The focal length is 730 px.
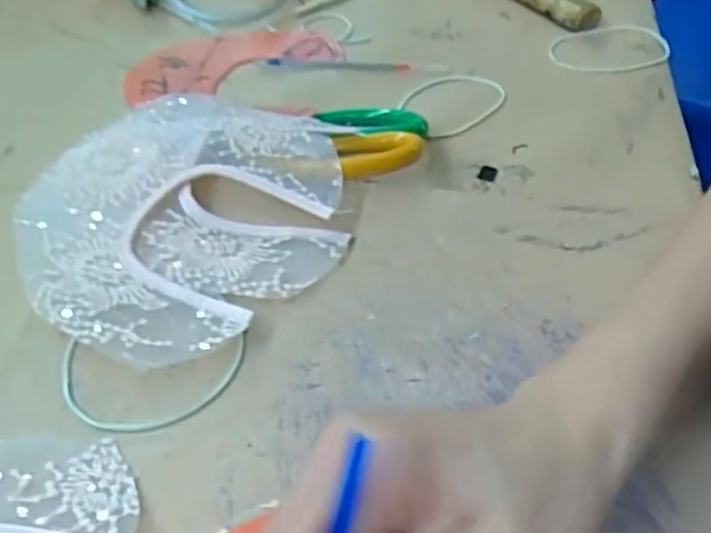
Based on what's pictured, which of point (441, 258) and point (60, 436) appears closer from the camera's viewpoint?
point (60, 436)

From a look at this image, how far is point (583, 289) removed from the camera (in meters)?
0.32

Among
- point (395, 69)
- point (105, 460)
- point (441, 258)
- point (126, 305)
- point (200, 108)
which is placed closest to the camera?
point (105, 460)

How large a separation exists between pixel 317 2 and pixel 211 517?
418mm

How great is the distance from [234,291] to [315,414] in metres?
0.07

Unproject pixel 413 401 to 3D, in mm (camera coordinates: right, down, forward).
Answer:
(23, 52, 284)

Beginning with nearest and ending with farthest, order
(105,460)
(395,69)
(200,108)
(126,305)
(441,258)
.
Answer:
(105,460) → (126,305) → (441,258) → (200,108) → (395,69)

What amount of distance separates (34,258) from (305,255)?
0.12 m

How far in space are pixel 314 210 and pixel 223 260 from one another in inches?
1.90

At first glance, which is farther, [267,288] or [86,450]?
[267,288]

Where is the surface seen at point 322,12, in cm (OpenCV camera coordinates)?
(-2.5, -19.0, 54.5)

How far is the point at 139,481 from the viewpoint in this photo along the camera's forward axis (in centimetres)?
26.0

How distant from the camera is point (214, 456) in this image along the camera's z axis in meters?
0.27

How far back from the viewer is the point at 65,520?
0.25 meters

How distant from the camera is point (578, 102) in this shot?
46.4 cm

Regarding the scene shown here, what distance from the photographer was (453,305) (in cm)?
31.6

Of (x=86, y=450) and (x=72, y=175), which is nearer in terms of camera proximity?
(x=86, y=450)

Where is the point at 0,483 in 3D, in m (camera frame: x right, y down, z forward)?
(-0.123, 0.076, 0.255)

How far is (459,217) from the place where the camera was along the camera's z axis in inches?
14.06

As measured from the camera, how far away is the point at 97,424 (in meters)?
0.28

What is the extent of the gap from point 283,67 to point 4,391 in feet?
0.94

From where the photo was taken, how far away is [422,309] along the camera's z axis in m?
0.31

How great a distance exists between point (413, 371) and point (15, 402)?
0.15m
